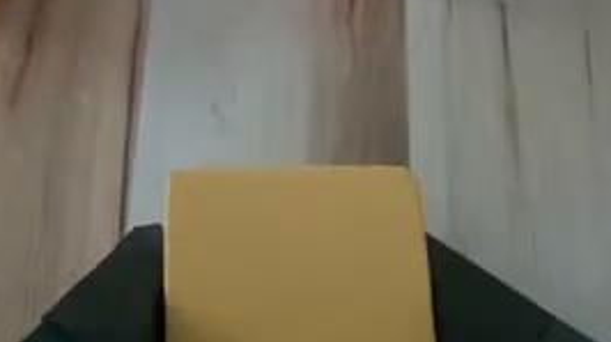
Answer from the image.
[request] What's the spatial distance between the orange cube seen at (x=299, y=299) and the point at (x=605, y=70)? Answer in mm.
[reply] 78
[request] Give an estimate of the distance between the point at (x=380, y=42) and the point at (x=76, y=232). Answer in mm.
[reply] 60
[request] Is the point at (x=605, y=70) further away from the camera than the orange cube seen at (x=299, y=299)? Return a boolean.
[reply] true
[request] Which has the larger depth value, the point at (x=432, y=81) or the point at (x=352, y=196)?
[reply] point at (x=432, y=81)
